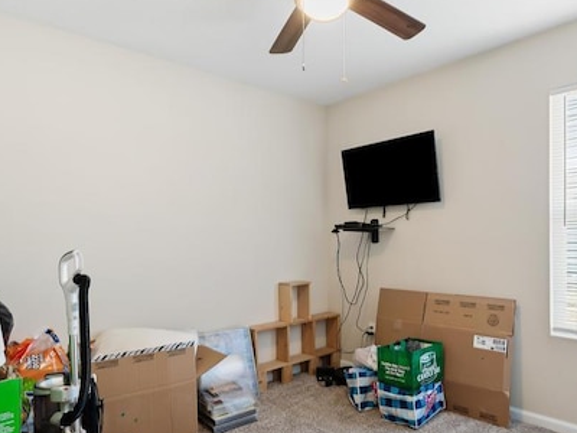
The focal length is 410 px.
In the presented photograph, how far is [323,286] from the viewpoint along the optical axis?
3982mm

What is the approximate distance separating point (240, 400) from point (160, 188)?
158cm

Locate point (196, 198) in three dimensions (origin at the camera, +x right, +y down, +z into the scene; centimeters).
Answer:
(-68, -12, 320)

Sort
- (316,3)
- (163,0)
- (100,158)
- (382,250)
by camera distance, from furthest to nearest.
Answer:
(382,250) > (100,158) > (163,0) > (316,3)

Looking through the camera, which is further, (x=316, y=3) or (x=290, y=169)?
(x=290, y=169)

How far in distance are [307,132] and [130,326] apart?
2.30m

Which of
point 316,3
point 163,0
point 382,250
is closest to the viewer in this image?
point 316,3

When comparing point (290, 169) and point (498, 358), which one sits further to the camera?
point (290, 169)

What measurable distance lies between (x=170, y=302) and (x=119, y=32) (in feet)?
5.86

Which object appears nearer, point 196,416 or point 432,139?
point 196,416

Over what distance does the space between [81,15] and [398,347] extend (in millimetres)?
2901

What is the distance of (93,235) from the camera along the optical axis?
8.93 feet

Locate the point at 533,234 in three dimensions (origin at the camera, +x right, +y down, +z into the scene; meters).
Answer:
(1.61, 0.12, 2.59)

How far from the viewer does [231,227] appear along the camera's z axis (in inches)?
133

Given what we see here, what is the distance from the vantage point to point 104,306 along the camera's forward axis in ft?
8.95

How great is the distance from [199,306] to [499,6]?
2.75 m

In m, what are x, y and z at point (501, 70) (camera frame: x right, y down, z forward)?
(1.46, -0.99, 2.80)

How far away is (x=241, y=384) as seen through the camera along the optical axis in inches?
117

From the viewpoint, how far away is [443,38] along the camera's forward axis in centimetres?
270

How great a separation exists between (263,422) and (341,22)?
2574mm

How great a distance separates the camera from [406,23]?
201cm

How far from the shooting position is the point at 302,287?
3686 millimetres

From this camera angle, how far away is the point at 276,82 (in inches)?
138
